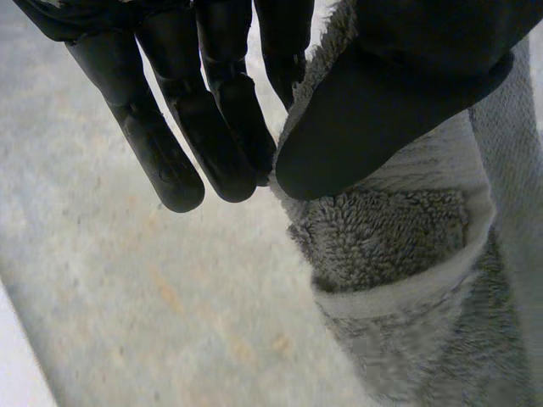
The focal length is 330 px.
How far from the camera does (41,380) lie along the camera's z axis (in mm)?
489

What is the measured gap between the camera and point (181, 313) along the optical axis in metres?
0.545

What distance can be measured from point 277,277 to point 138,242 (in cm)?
25.2

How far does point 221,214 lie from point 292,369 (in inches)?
11.15

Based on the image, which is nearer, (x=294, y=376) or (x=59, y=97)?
(x=294, y=376)

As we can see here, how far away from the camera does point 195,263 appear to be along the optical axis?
0.575 meters

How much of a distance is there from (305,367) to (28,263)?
0.498 m

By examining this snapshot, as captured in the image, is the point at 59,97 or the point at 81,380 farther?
the point at 59,97

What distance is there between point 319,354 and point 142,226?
14.58 inches

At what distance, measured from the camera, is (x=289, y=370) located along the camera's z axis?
1.677ft

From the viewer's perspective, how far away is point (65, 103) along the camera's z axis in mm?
671

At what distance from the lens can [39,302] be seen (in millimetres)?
546

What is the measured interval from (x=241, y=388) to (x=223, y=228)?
259mm

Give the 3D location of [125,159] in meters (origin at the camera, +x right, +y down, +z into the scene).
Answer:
(-0.283, -0.090, 0.638)

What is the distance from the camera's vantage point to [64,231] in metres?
0.586

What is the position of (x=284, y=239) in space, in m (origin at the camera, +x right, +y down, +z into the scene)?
(0.022, 0.059, 0.595)

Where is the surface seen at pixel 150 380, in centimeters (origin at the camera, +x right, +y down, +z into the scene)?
(-18.7, 26.8, 50.8)

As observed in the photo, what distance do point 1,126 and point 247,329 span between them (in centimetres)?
61.2

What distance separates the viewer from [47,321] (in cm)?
53.5

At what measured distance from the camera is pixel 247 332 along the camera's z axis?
21.00 inches

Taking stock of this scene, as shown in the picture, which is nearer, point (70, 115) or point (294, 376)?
point (294, 376)
